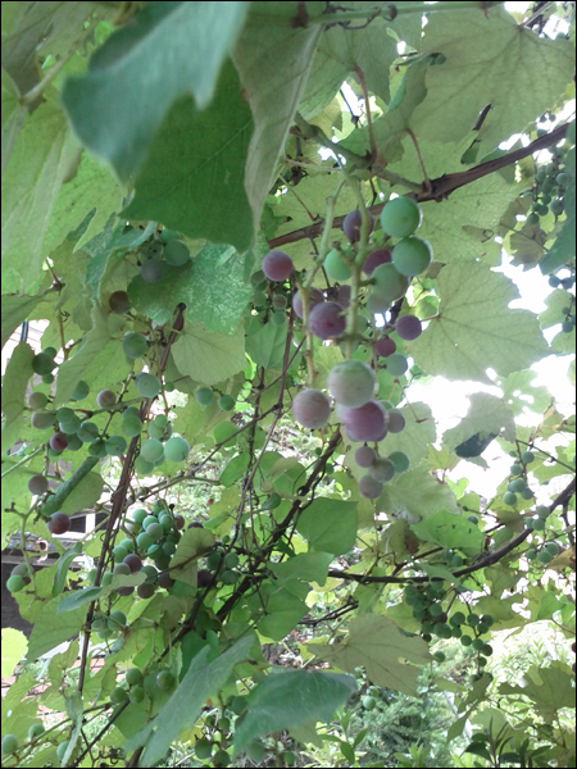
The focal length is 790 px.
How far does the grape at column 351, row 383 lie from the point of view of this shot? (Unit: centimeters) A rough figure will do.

around 29 centimeters

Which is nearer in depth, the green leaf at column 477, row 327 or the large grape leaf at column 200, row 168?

the large grape leaf

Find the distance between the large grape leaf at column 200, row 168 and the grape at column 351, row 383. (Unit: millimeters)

around 103 millimeters

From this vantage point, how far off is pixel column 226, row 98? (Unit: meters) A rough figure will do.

around 0.30 meters

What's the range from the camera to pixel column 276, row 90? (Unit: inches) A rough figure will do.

around 11 inches

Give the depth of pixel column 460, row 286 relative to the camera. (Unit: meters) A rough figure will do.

around 0.48 meters

